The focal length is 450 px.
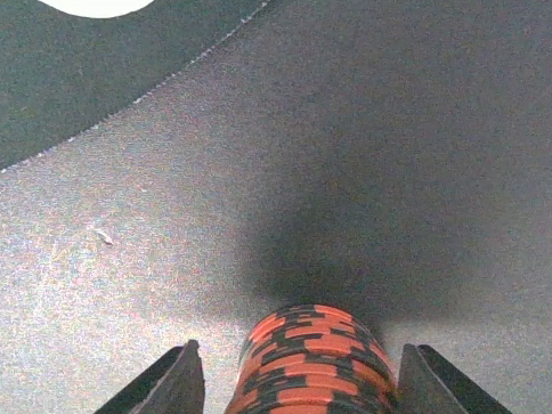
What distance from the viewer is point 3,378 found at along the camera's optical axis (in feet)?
0.425

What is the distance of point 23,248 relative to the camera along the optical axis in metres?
0.118

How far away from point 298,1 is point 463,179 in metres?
0.057

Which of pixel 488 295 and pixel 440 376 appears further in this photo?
pixel 488 295

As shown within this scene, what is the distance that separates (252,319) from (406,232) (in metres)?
0.047

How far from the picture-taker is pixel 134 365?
0.126 m

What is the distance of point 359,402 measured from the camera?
0.084 meters

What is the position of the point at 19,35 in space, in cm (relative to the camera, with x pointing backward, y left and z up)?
(-10.2, 5.8, 3.9)

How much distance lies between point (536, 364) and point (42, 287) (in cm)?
13.6

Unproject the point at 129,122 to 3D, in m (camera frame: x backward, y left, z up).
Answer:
(-0.108, 0.035, 0.020)

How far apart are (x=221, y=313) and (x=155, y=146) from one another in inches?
1.84

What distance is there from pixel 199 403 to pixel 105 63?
0.256 feet

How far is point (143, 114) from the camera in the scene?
107 mm

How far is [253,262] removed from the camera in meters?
0.115

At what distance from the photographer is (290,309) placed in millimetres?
116

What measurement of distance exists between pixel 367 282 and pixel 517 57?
0.063 meters

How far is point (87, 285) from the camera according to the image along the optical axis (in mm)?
120

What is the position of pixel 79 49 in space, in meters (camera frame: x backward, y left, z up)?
(-0.102, 0.045, 0.036)

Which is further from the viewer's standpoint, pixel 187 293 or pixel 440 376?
pixel 187 293

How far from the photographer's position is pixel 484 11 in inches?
3.80

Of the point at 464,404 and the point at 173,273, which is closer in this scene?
the point at 464,404
